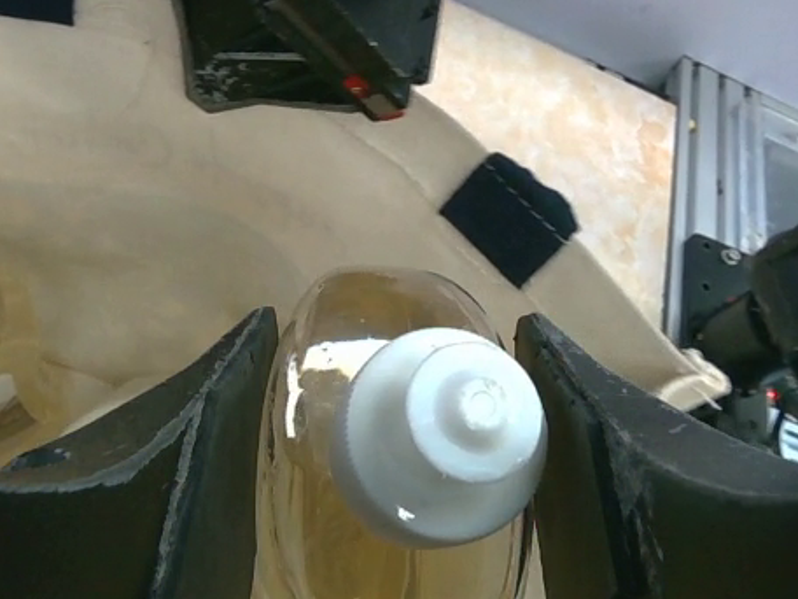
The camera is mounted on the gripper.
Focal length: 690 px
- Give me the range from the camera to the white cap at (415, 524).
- 9.9 centimeters from the camera.
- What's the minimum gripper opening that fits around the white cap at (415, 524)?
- About 3.4 centimeters, judging by the image.
